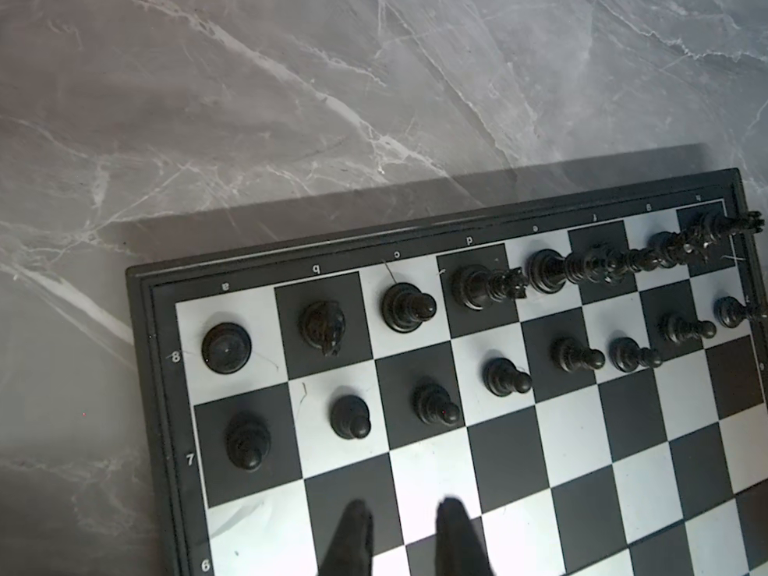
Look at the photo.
Query: If this picture were projected onto a translucent screen, which side would the black pawn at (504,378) be on for someone watching from behind it: right or left?
Result: left
Query: If grasping right here misses the black pawn, should the retry be further to the right or left in the camera view?
Result: right
